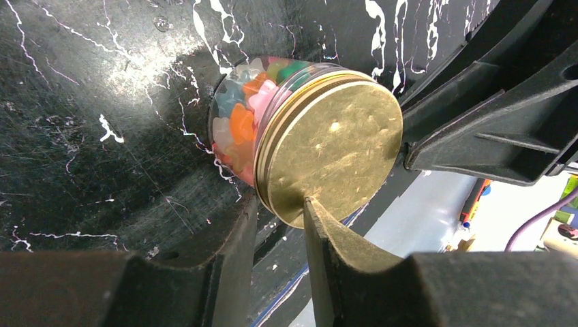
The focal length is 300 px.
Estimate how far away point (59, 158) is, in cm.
12.8
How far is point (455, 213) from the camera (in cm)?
72.0
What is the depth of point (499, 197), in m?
2.54
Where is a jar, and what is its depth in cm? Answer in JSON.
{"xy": [292, 105], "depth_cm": 12.4}
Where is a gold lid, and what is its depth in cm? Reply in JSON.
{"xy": [328, 148], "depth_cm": 13.6}
